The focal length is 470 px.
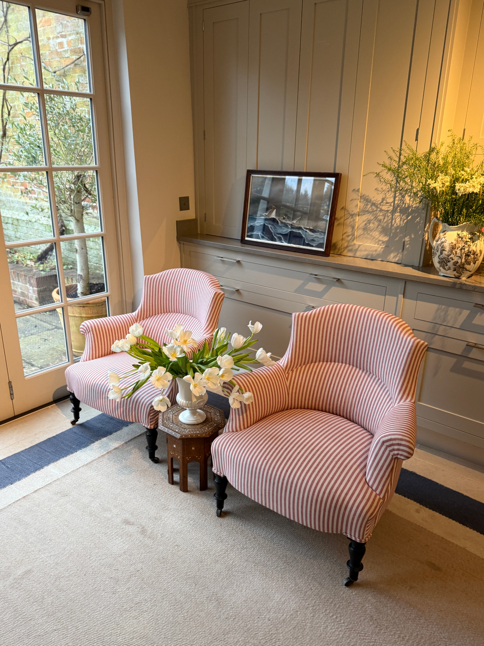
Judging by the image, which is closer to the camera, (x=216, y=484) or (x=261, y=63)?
(x=216, y=484)

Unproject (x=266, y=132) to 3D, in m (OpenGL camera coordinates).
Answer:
(0.16, 1.19, -2.93)

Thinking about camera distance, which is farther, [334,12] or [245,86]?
[245,86]

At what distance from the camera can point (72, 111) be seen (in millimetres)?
2734

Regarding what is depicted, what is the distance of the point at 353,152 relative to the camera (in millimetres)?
2594

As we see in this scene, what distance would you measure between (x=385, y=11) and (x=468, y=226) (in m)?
1.15

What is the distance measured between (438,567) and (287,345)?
5.01 ft

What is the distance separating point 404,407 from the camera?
1788 millimetres

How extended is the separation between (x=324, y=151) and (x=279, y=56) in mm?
636

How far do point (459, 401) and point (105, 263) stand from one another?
228cm

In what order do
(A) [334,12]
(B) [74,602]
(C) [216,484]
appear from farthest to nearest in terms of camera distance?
(A) [334,12]
(C) [216,484]
(B) [74,602]

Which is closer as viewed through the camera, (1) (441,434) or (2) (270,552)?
(2) (270,552)

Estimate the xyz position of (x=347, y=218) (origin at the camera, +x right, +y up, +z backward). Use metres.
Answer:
(0.62, 0.61, -2.72)

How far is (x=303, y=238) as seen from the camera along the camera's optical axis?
284 cm

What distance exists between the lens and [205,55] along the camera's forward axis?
121 inches

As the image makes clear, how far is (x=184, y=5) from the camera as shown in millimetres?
3023

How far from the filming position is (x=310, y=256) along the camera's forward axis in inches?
109

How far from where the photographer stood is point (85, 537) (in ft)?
6.28

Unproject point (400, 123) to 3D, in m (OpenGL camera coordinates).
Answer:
(0.81, 1.03, -2.40)

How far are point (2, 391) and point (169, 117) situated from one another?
2.03m

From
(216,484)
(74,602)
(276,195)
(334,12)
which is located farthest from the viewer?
(276,195)

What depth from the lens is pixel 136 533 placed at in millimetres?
1930

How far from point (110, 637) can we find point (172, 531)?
47 cm
